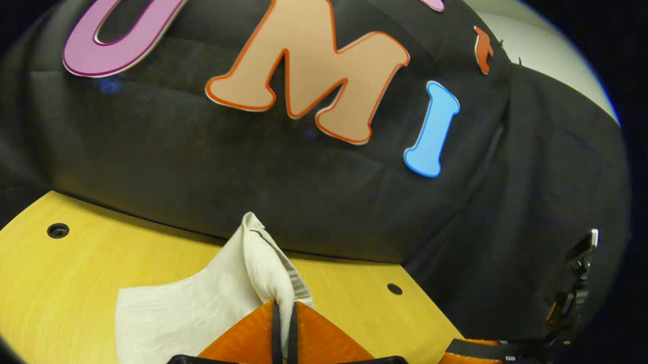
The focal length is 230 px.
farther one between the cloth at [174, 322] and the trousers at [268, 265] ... the cloth
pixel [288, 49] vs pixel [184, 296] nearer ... pixel [184, 296]
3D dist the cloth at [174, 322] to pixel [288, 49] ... 520 mm
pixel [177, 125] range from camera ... 324 mm
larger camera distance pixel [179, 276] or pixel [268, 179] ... pixel [268, 179]
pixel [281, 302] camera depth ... 124 mm
